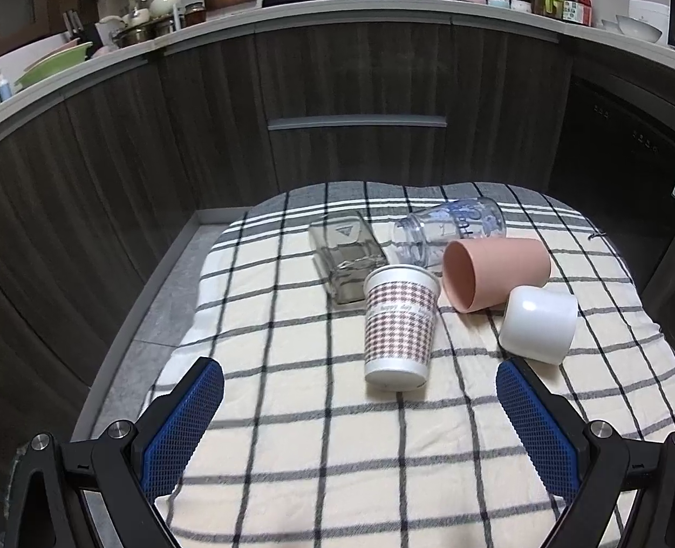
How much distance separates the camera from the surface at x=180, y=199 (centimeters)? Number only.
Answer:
116.6
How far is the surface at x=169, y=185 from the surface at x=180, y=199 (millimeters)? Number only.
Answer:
94
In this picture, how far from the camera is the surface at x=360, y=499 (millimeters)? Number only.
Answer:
204
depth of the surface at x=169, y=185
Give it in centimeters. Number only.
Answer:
107.8
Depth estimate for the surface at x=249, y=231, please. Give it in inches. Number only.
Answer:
18.1
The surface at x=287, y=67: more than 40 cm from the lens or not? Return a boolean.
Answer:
true
